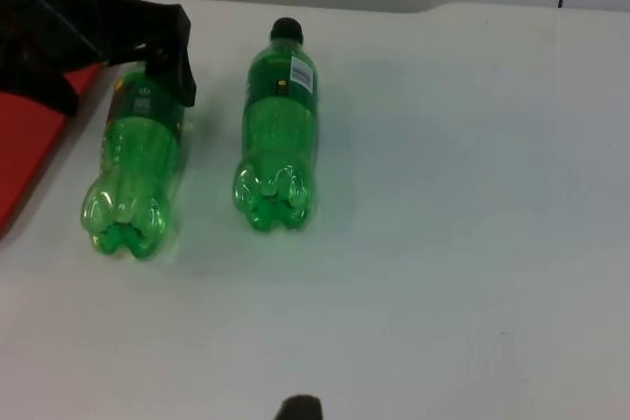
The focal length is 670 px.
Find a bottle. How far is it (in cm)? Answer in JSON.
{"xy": [273, 182], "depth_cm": 48.9}
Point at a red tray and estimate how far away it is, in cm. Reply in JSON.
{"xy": [30, 127], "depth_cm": 60.6}
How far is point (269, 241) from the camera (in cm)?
51.5
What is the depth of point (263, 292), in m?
0.483
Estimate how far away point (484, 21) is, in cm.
70.3
